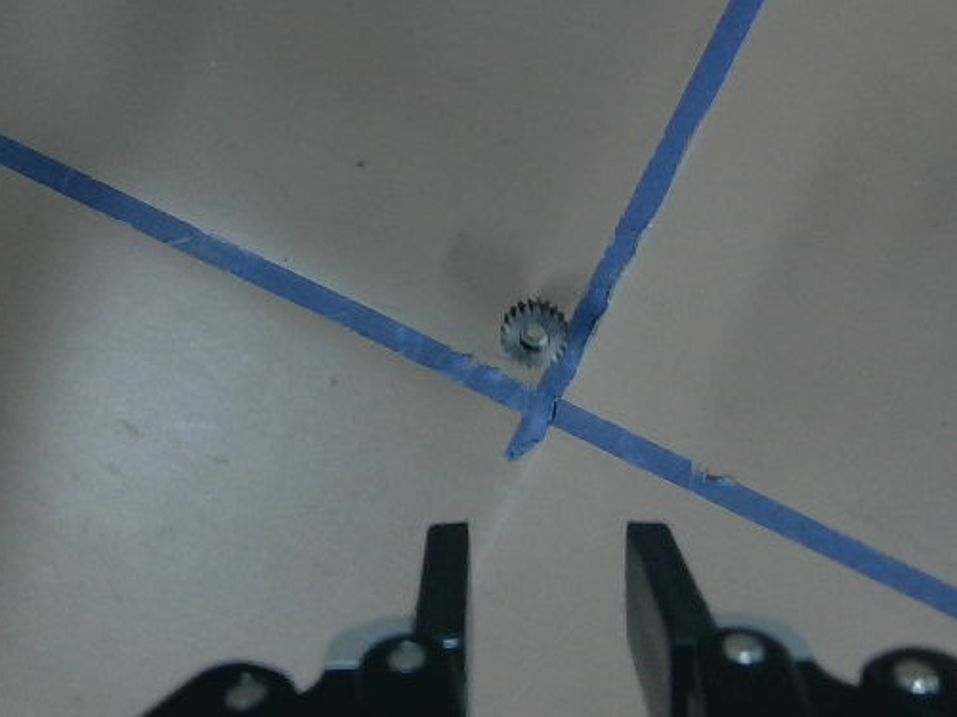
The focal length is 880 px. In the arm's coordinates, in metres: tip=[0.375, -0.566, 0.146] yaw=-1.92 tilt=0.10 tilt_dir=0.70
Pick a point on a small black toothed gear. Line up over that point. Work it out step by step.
Small black toothed gear: at (535, 324)
Going straight down, the gripper lands at: (555, 408)
Gap right in the image ≈ -0.007 m
Gap up in the image ≈ 0.030 m
Image right, in the arm's axes = (cos(yaw), sin(yaw)) = (cos(-1.92), sin(-1.92)) = (-0.342, -0.940)
Image up, in the arm's axes = (-sin(yaw), cos(yaw)) = (0.940, -0.342)
Move = gap right * image right + gap up * image up = -0.007 * (-0.342, -0.940) + 0.030 * (0.940, -0.342) = (0.031, -0.004) m
Goal = tip + move = (0.375, -0.566) + (0.031, -0.004) = (0.406, -0.570) m
Length of the move = sqrt(0.031^2 + (-0.004)^2) = 0.031 m
Already lined up (within 0.02 m)? 0.031 >= 0.02, so no
